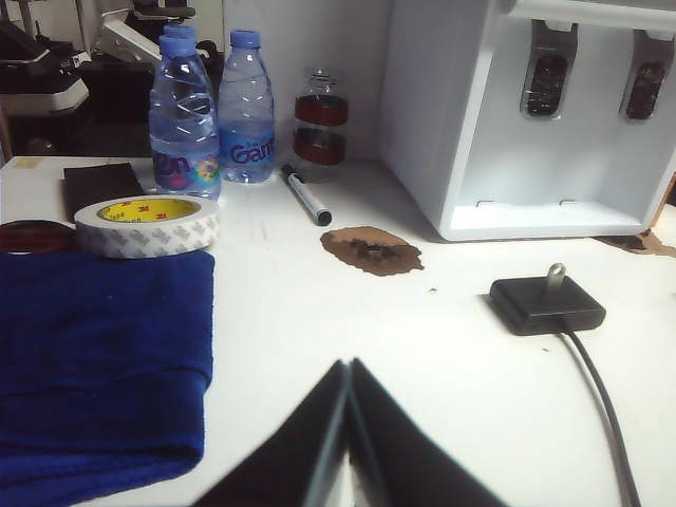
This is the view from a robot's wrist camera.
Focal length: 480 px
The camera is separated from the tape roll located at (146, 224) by fifteen inches.
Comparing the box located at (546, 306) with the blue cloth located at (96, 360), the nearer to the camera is the blue cloth.
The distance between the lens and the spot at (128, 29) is one hundred seventy-three inches.
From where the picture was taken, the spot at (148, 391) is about eleven inches away.
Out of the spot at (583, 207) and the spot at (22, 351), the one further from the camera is the spot at (583, 207).
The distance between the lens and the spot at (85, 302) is thirteen inches.
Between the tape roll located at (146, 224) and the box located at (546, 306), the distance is twelve inches.
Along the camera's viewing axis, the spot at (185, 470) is ten inches out.
